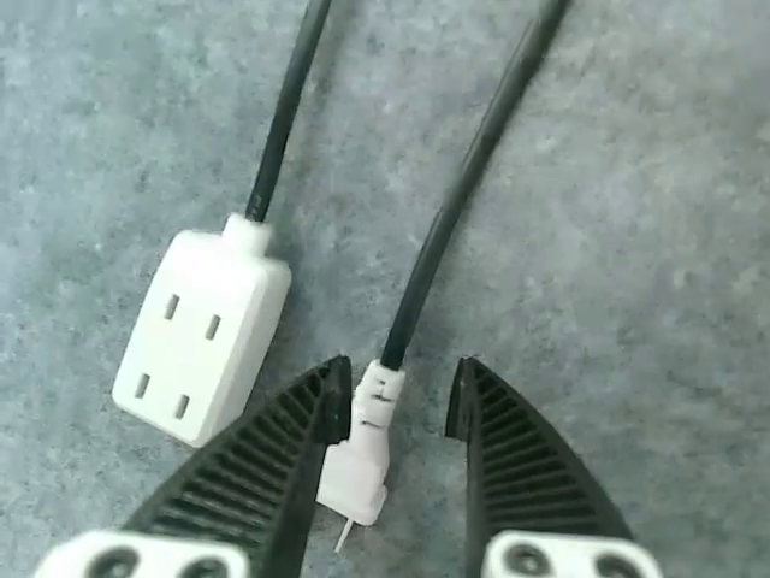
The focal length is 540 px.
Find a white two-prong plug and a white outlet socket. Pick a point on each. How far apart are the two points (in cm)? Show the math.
White two-prong plug: pixel (359, 464), depth ≈ 13.4 cm
White outlet socket: pixel (199, 337), depth ≈ 13.3 cm
Difference in the image plane ≈ 5.0 cm
Depth difference = 13.4 - 13.3 = 0.1 cm
Total distance = sqrt(difference in the image plane^2 + depth difference^2) = sqrt(5.0^2 + 0.1^2) = 5.0 cm
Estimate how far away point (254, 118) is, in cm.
14.9
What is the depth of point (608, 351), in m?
0.13
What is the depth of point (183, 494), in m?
0.09
